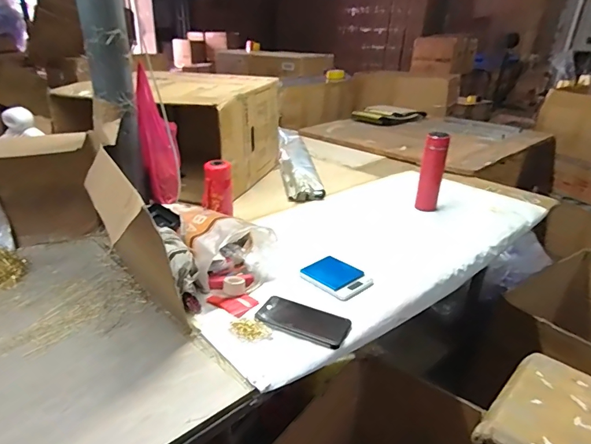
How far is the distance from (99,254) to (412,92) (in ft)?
7.546

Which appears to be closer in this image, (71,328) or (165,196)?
(71,328)

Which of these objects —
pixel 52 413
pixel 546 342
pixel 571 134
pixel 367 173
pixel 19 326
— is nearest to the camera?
pixel 52 413

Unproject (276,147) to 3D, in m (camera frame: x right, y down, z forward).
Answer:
(-0.081, -0.285, 1.598)

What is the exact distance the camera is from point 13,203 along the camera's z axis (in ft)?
3.120

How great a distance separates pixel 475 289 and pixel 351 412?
722mm

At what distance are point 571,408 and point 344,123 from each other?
1607 mm

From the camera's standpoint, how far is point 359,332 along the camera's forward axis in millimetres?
739

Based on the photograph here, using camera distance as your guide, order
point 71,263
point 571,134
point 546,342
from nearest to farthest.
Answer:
point 71,263
point 546,342
point 571,134

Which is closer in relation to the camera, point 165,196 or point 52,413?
point 52,413

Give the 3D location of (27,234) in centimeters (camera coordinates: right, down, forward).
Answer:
(-69.2, 3.2, 99.7)

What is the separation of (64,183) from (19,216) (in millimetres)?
151

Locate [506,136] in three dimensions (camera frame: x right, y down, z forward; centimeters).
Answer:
(99.1, -40.2, 208.1)

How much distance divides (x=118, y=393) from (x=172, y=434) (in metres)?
0.120

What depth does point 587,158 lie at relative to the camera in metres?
2.124

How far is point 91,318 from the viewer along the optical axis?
2.424ft

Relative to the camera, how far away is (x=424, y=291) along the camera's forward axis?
88.6 cm

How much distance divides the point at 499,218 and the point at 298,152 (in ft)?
2.393

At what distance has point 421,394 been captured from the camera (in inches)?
42.82

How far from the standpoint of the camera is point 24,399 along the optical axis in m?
0.561

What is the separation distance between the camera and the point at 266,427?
115.6 centimetres

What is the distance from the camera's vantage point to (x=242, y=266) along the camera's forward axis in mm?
914

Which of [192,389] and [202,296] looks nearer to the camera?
[192,389]
